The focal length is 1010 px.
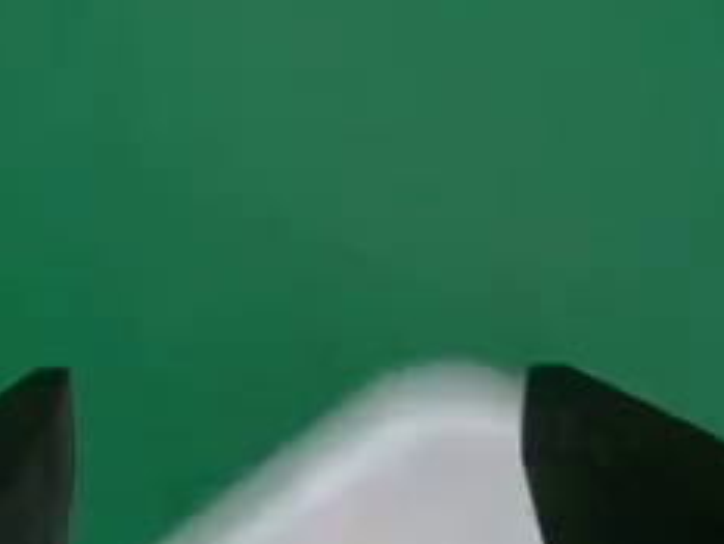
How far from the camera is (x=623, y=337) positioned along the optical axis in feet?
0.836

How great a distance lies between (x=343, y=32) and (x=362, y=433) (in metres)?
0.109

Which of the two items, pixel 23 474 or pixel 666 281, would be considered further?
pixel 666 281

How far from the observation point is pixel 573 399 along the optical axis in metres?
0.099

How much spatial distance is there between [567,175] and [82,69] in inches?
5.57

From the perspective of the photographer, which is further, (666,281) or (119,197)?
(119,197)

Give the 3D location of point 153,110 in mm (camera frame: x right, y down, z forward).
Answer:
(-61, -47, 284)

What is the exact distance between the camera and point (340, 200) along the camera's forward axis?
27.2cm

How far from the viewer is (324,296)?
0.881 feet

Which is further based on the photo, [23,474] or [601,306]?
[601,306]

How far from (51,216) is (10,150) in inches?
1.01

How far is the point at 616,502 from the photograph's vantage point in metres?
0.090

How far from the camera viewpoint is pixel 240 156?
0.278 metres

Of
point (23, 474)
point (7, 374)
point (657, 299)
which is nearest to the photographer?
point (23, 474)

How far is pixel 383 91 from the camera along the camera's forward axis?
27.3 centimetres

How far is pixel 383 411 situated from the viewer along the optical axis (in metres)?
0.258

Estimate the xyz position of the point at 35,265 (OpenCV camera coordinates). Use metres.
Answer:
(-0.096, -0.002, 0.284)

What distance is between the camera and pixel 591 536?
94mm

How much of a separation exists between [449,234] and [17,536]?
0.639 ft

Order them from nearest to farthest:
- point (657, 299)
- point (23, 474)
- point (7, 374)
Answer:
point (23, 474)
point (657, 299)
point (7, 374)

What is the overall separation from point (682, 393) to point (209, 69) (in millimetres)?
149

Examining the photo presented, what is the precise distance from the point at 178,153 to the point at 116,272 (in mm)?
38

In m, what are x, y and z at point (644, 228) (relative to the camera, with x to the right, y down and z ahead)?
(0.067, -0.011, 0.257)
